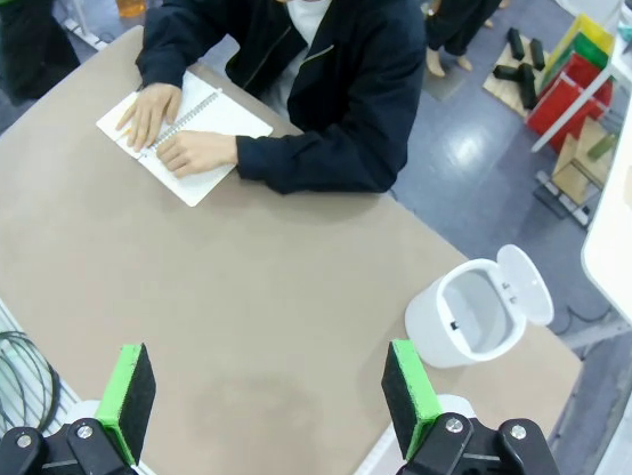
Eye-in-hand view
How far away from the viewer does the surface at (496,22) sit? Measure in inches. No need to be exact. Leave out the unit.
94
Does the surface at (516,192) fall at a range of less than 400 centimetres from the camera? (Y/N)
Y
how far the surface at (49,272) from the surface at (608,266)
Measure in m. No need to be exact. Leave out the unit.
1.09
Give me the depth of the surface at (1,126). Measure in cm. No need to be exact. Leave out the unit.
162
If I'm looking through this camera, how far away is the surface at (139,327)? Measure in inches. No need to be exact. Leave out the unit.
23
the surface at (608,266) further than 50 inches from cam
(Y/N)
N
